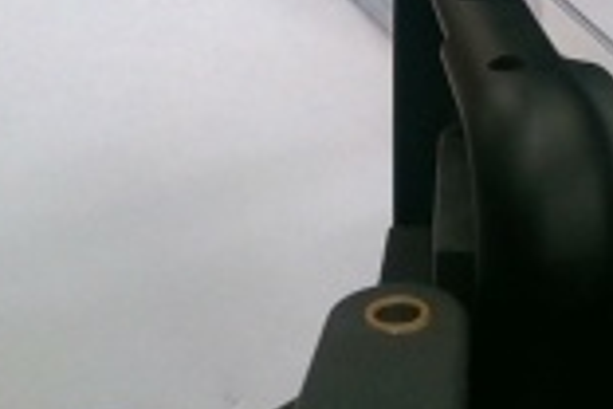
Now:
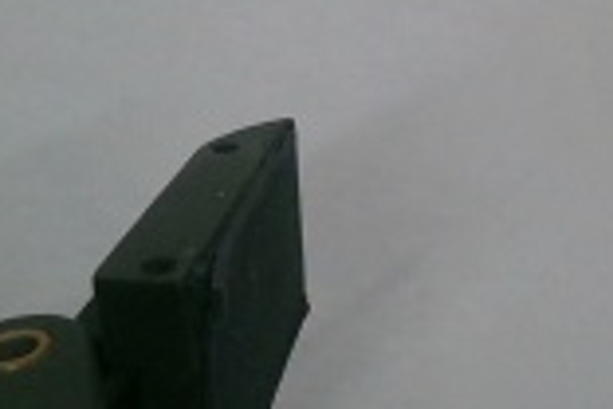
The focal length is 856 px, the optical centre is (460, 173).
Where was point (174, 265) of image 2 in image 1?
on the gripper
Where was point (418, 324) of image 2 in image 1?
out of view
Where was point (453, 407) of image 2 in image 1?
out of view
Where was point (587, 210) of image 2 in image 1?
out of view
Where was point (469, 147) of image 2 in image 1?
out of view
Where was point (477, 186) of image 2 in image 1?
out of view
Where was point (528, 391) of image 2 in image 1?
out of view
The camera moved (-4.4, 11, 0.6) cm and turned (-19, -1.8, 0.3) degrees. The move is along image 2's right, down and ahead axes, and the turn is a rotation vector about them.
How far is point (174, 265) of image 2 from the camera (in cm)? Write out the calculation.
Same point in image 1: it moves with the camera, so can't triangulate
Estimated depth ≈ 7.2 cm
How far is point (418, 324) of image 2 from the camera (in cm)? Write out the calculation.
Same point in image 1: out of view, so can't triangulate
Estimated depth ≈ 16.1 cm
